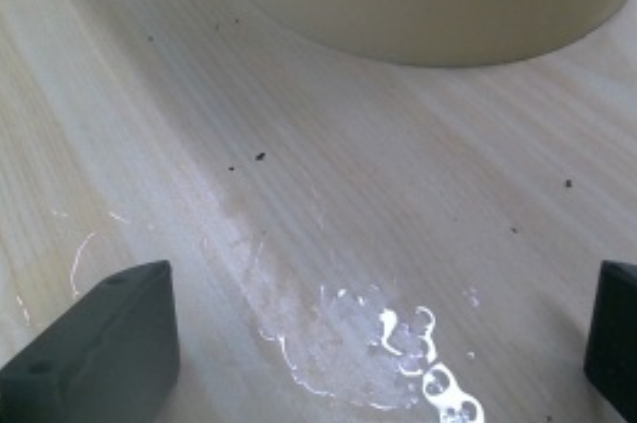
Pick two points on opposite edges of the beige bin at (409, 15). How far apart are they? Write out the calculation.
Real size ≈ 9.2 cm
Opposite edges: (275, 17), (606, 17)
Apparent size = 606 − 275 = 331 px
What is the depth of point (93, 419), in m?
0.06
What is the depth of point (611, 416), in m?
0.10
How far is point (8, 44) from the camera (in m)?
0.15
